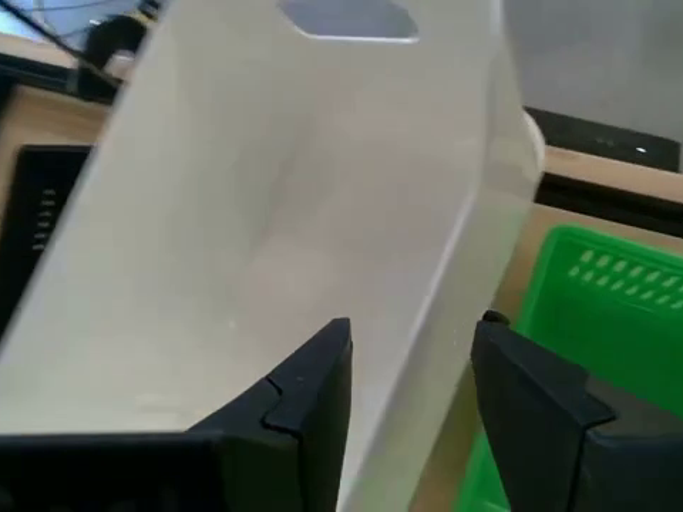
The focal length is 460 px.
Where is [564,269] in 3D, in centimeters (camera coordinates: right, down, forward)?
(11.2, 0.7, 22.6)

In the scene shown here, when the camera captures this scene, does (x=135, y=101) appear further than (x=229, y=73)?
No

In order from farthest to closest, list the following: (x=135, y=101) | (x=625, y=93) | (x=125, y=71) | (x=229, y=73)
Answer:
(x=625, y=93), (x=125, y=71), (x=229, y=73), (x=135, y=101)

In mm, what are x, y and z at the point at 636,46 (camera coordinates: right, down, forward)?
(718, -511, 1073)

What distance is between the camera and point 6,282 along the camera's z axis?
0.303 m

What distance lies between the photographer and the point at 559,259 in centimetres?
21.7

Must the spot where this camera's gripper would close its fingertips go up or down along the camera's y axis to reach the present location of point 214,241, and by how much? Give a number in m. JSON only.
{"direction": "up", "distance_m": 0.028}

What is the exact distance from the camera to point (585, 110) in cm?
107.8

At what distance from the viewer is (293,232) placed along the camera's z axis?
11.59 inches

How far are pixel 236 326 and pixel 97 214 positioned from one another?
0.106 meters

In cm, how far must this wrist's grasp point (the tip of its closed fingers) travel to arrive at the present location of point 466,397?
20.9

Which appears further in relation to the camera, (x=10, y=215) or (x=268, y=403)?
(x=10, y=215)

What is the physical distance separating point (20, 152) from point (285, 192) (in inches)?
7.34

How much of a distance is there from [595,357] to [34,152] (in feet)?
1.257

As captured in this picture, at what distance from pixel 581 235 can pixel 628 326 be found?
3.17 inches

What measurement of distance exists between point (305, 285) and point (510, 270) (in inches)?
5.06

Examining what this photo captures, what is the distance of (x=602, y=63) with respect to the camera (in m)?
1.088

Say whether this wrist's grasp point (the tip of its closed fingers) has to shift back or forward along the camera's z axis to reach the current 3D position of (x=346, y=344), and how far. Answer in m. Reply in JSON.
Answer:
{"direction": "back", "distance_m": 0.019}

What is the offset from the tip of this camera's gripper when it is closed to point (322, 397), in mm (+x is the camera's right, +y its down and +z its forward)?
(-20, 2, -38)

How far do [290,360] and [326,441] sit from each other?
0.050 ft

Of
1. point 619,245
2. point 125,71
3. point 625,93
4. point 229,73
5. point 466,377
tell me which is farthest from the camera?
point 625,93

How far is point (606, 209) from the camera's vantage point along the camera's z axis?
0.269 metres

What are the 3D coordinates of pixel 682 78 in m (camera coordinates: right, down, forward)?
(0.800, -0.417, 1.027)

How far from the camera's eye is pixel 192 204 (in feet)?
0.896

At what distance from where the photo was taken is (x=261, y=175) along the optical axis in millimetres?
296

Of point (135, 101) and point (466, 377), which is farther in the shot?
point (466, 377)

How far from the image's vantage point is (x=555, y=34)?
113.6 cm
